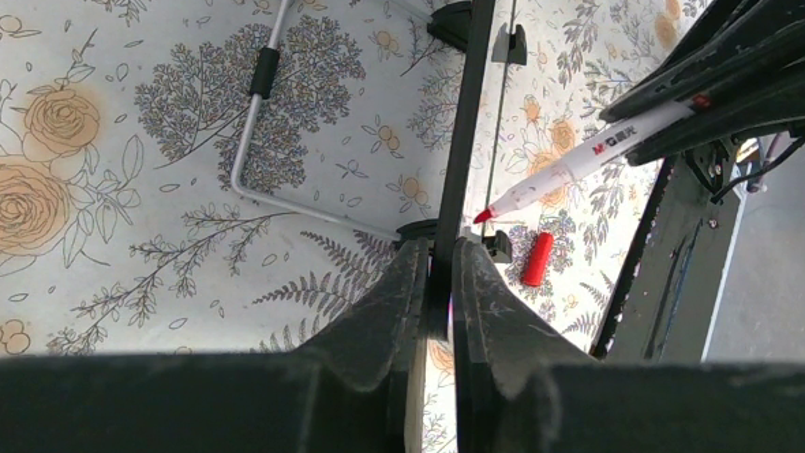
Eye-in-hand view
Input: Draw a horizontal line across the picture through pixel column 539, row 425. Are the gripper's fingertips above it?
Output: yes
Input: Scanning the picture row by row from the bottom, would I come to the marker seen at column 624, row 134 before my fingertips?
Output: no
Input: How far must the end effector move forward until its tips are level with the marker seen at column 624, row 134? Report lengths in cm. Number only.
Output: 5.3
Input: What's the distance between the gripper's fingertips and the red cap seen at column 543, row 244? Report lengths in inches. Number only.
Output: 11.0
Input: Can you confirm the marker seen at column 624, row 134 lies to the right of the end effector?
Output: yes
